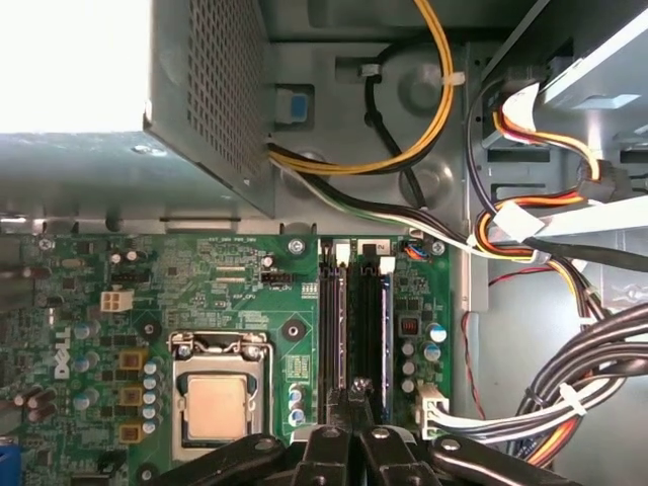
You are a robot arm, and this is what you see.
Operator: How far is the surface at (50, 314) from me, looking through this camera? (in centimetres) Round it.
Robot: 21cm.
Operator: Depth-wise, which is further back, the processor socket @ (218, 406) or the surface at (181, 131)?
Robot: The processor socket @ (218, 406).
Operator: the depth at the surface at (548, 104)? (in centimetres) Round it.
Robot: 15cm.
